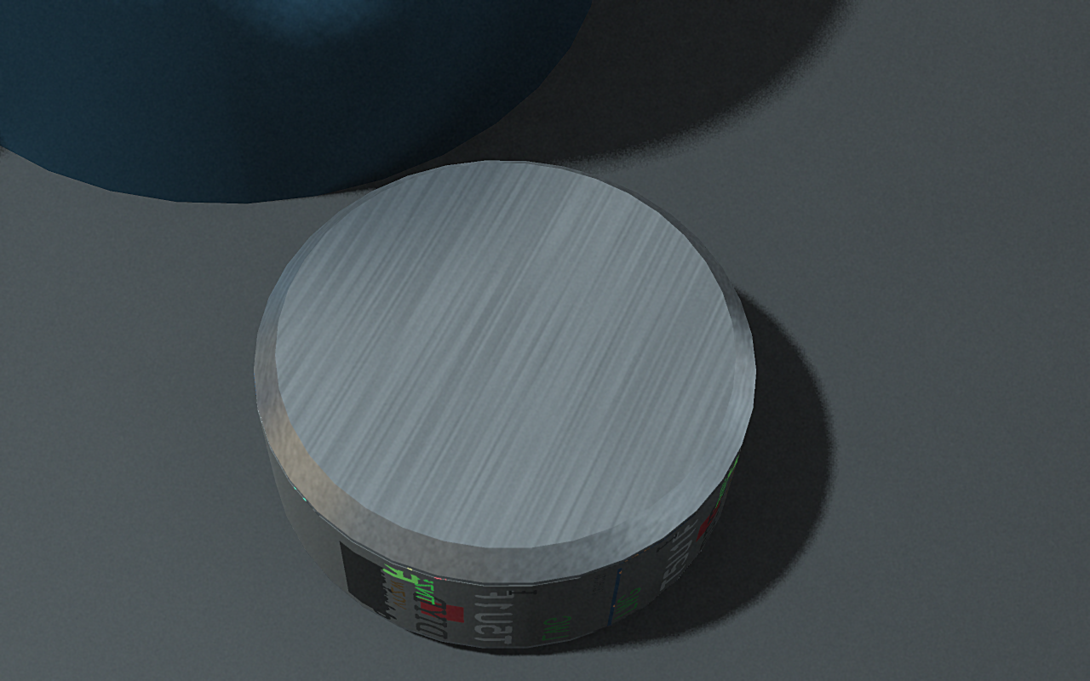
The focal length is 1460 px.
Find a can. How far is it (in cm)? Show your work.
Position in the image: (503, 401)
Opposite edges: (259, 328), (732, 474)
Span in the image = √((732 - 259)² + (474 - 328)²) = 495 px
Real span ≈ 8.3 cm
Distance from the camera = focal length · real span / span in the image = 1460 · 8.3 / 495 = 24.5 cm
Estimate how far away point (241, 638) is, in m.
0.25
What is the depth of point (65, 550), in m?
0.26
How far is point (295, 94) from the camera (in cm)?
27.7
